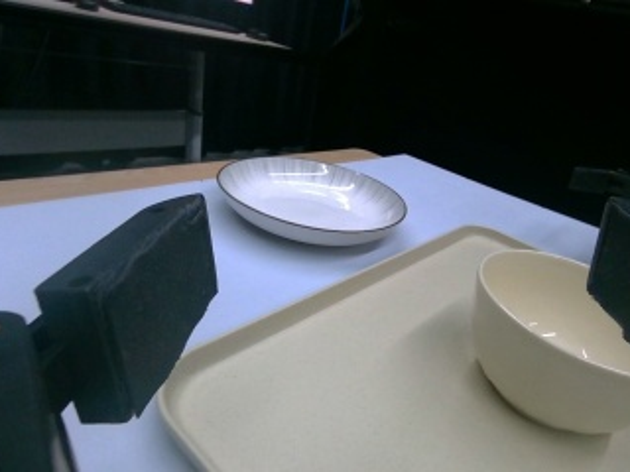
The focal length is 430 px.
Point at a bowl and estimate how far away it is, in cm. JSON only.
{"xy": [569, 374], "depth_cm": 19.6}
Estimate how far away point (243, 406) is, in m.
0.201
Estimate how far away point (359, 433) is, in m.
0.203
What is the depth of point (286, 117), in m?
2.835
